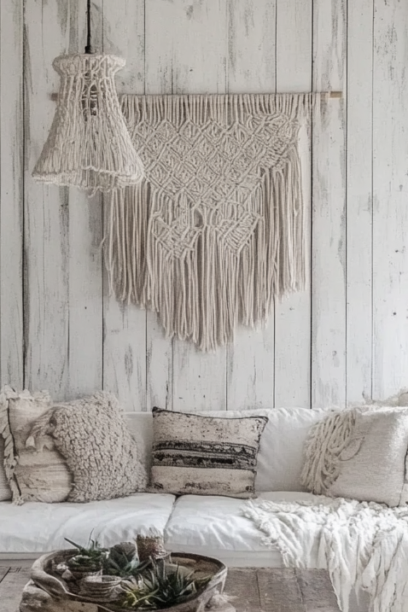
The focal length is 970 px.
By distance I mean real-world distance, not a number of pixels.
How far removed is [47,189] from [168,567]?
7.32 ft

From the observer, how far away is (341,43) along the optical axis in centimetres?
408

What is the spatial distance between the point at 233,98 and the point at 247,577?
215cm

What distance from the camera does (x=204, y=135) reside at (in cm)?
403

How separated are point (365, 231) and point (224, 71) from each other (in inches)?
34.8

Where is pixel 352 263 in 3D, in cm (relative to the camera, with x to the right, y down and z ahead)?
(62, -18, 406)

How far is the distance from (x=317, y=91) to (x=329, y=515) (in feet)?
5.86

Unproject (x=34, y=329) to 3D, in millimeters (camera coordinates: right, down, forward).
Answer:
(-710, 97, 4048)

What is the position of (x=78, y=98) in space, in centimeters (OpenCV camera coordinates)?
(-31, -51, 239)

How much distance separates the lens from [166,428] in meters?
3.77

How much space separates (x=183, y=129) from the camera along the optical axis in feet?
13.2

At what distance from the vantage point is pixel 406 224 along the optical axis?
4.06 meters

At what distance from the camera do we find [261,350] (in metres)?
4.05

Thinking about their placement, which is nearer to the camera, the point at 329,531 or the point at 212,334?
the point at 329,531

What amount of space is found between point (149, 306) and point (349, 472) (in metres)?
1.09

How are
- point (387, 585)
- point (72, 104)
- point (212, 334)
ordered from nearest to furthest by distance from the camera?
1. point (72, 104)
2. point (387, 585)
3. point (212, 334)

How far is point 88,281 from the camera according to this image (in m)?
4.06

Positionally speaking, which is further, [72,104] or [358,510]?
[358,510]

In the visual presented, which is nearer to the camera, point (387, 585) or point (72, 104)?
point (72, 104)

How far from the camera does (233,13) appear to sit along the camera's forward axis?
4.07 metres

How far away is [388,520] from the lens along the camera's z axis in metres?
3.17

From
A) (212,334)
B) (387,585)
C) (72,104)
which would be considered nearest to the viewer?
(72,104)

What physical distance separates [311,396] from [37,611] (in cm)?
215
